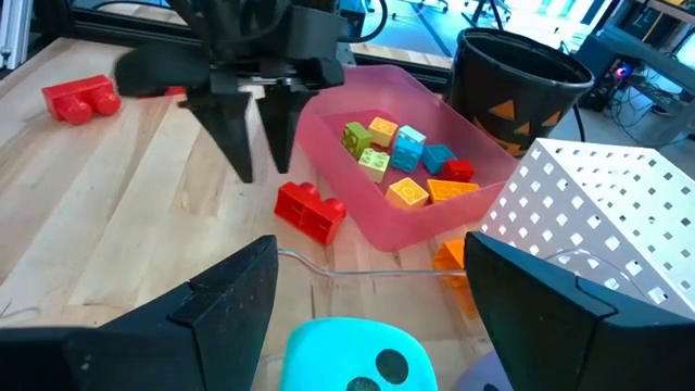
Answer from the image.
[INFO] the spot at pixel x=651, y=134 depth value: 269cm
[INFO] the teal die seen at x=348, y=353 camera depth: 18cm
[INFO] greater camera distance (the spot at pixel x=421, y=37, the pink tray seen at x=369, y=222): The spot at pixel x=421, y=37
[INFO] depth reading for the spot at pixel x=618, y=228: 24cm
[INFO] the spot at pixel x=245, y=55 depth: 25cm
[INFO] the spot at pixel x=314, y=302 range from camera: 29cm
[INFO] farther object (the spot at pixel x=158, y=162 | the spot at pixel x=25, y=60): The spot at pixel x=25, y=60
